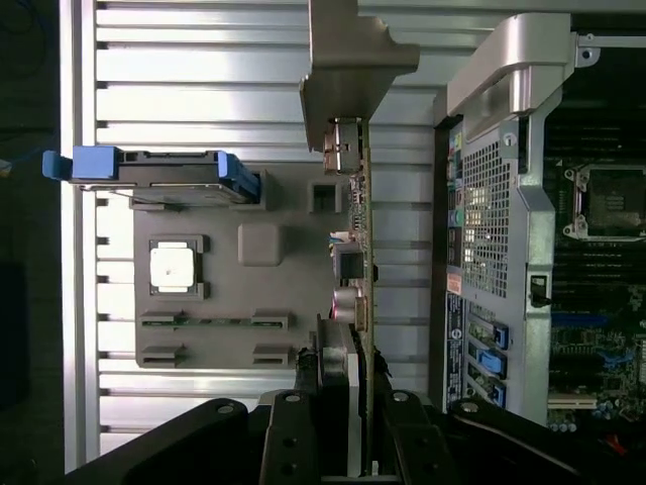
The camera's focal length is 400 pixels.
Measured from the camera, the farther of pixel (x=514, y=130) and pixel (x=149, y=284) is pixel (x=149, y=284).
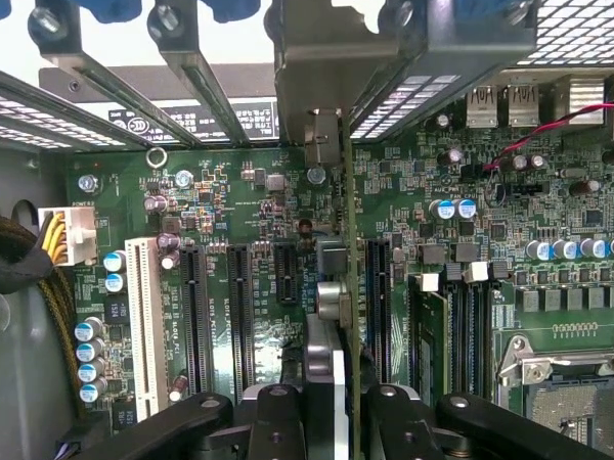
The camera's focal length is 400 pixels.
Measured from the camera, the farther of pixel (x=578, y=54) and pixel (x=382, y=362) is pixel (x=382, y=362).
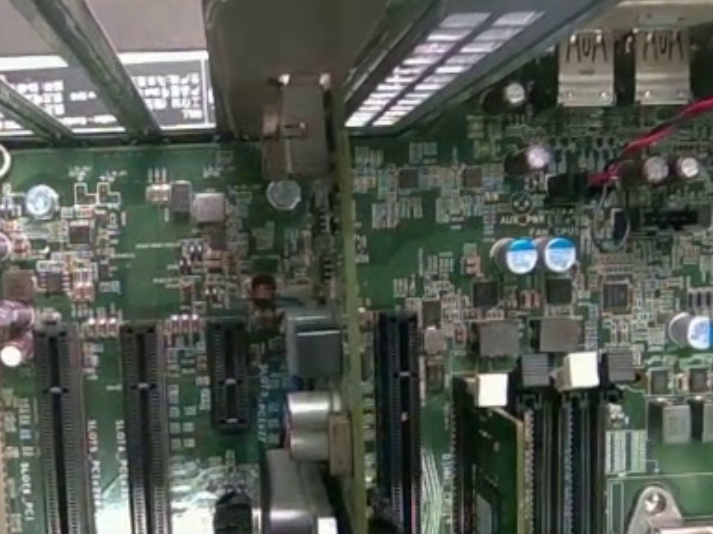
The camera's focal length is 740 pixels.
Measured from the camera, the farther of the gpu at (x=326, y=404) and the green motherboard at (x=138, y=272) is the green motherboard.
